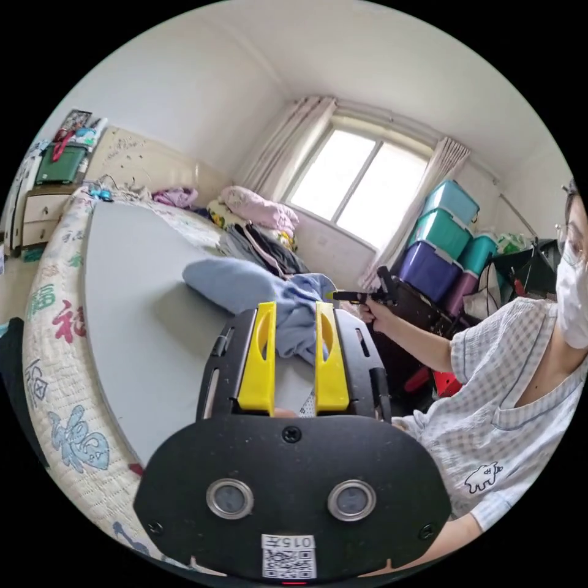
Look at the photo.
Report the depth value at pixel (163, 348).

7 in

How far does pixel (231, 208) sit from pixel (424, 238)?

65 in

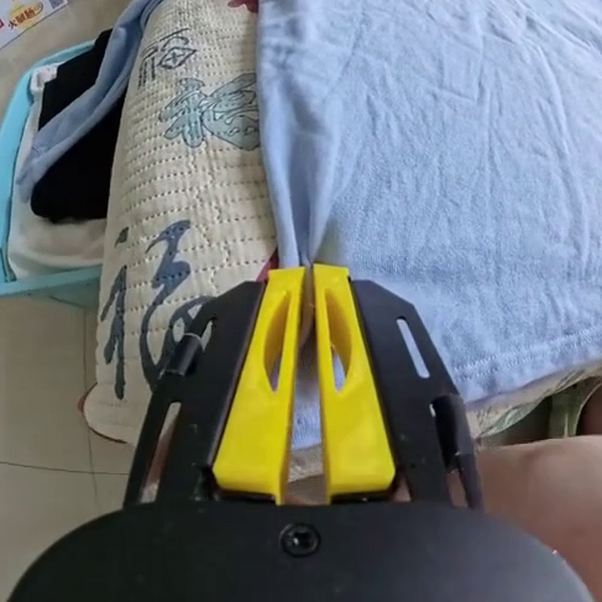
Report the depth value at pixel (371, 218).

7 in

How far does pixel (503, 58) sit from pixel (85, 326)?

30 in

